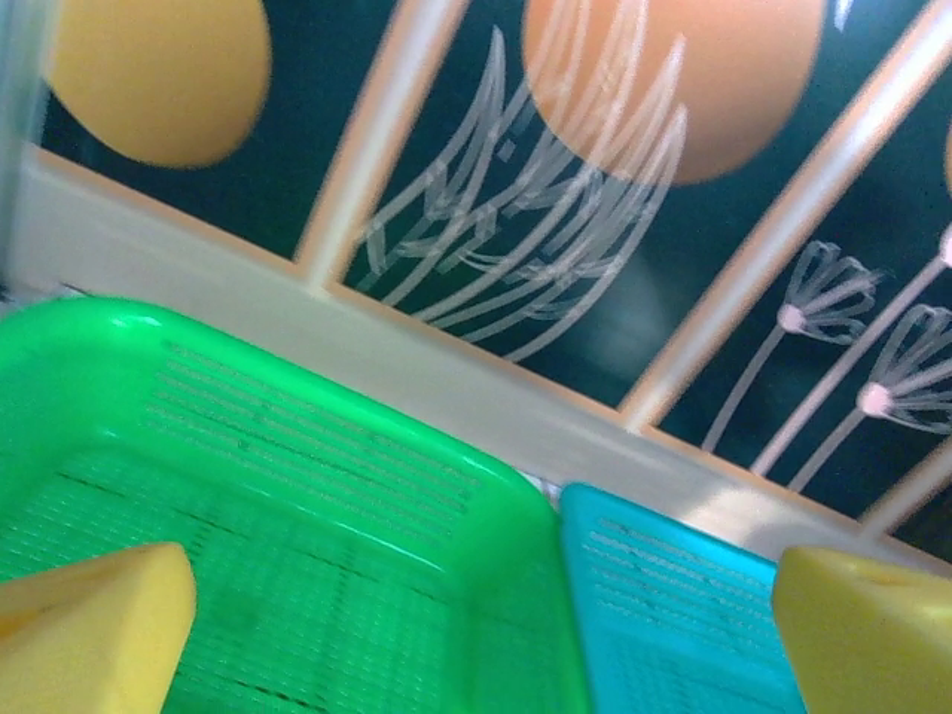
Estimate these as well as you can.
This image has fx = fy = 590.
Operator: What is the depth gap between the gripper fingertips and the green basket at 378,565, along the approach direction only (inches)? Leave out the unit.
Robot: 10
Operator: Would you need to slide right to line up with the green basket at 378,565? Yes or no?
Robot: no
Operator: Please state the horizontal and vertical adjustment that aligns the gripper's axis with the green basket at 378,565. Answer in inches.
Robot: left: 3, then down: 10
